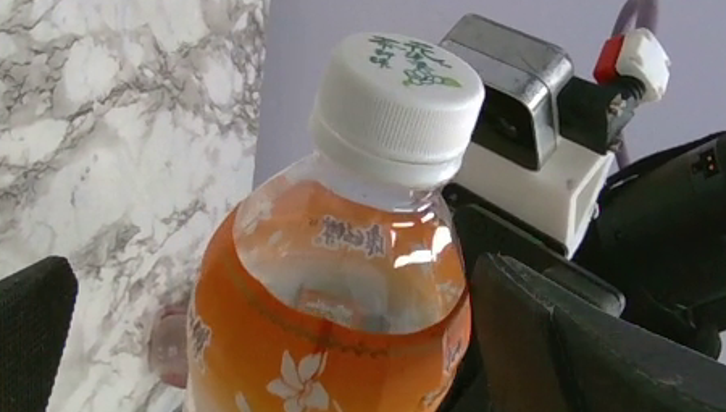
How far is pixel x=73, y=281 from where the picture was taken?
Approximately 15.0 cm.
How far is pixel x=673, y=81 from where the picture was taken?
Approximately 80.7 cm.
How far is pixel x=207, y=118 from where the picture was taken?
Approximately 67.2 cm.
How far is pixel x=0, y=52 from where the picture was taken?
Approximately 36.3 cm.
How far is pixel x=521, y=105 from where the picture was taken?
Approximately 21.2 cm.
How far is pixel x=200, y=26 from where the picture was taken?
Approximately 62.7 cm.
